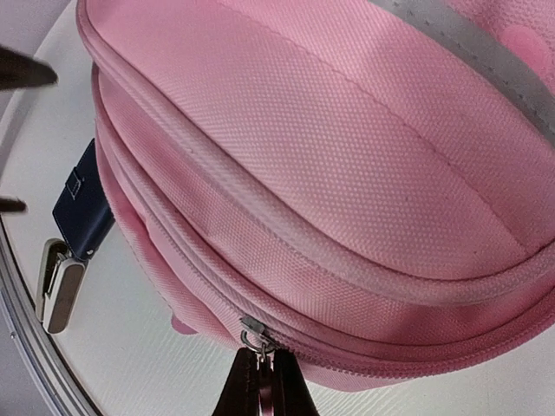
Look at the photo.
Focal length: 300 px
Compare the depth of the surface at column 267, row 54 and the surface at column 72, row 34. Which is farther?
It's the surface at column 72, row 34.
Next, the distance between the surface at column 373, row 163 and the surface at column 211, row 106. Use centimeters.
About 4.3 centimeters apart.
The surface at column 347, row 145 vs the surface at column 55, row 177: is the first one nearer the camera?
Yes
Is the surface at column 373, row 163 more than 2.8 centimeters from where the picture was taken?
Yes
